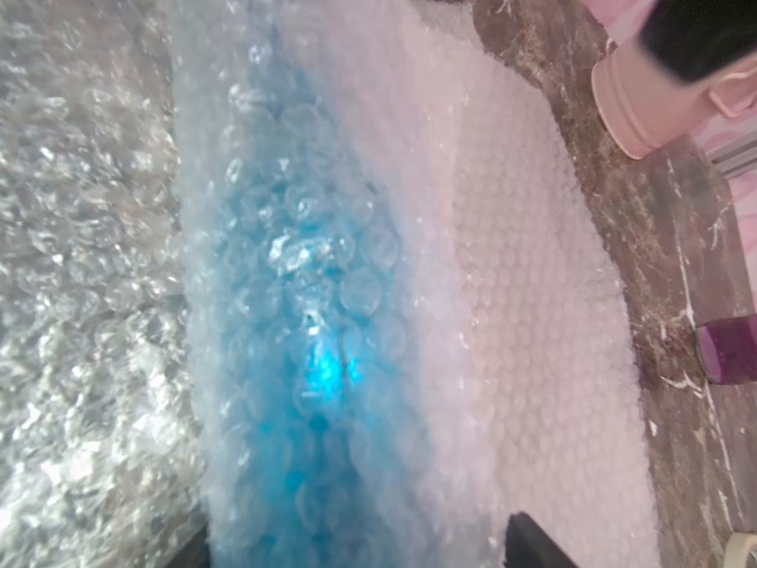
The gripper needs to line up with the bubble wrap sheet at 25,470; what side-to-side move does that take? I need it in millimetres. Left by 83 millimetres.
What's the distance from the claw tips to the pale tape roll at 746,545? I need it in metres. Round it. 0.34 metres.
